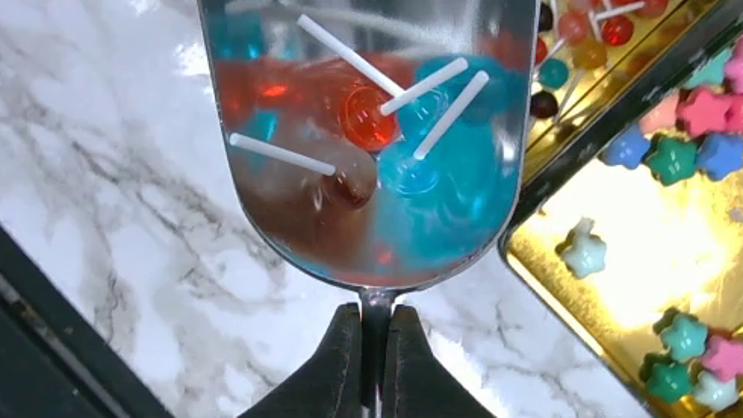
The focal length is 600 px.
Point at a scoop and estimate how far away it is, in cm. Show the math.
Pixel: (366, 2)
Opposite edges: (229, 162), (521, 162)
Size in pixels = 521 - 229 = 292 px
Real size ≈ 5.8 cm
Depth = focal length × real size / size in pixels = 600 × 5.8 / 292 = 11.9 cm
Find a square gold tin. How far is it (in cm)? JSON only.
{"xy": [699, 246], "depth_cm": 30.4}
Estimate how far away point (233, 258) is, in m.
0.324
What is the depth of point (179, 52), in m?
0.296
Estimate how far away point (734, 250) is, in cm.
30.3
